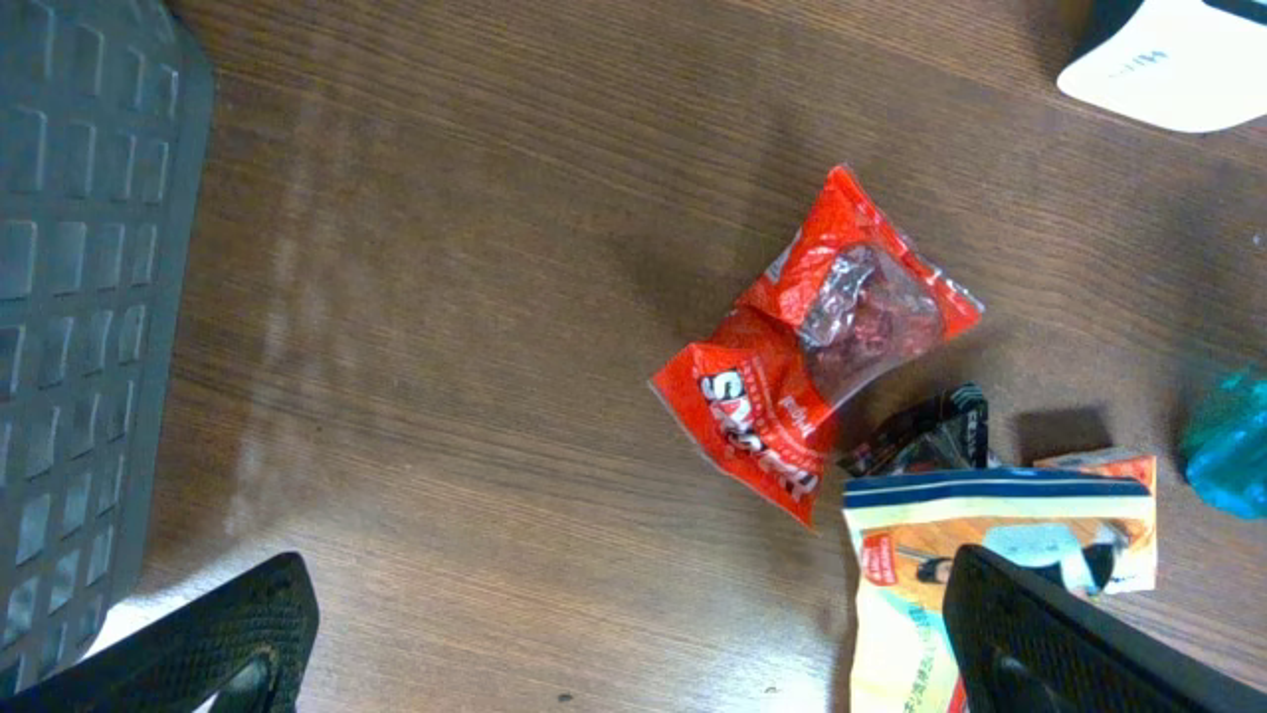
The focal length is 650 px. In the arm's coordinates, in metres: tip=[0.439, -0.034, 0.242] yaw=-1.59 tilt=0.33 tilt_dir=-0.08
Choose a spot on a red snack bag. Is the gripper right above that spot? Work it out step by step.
Red snack bag: pixel (852, 305)
Going straight down, the gripper lands at: (622, 362)
Gap right in the picture ≈ 0.110 m
Gap up in the picture ≈ 0.032 m
Picture right, in the arm's axes = (cos(yaw), sin(yaw)) = (cos(-1.59), sin(-1.59)) = (-0.019, -1.000)
Picture up, in the arm's axes = (-sin(yaw), cos(yaw)) = (1.000, -0.019)
Move = gap right × picture right + gap up × picture up = 0.110 × (-0.019, -1.000) + 0.032 × (1.000, -0.019) = (0.030, -0.111) m
Goal = tip + move = (0.439, -0.034) + (0.030, -0.111) = (0.469, -0.145) m
Length of the move = √(0.030² + (-0.111)²) = 0.115 m
Lined up (within 0.02 m)? 0.115 ≥ 0.02, so no
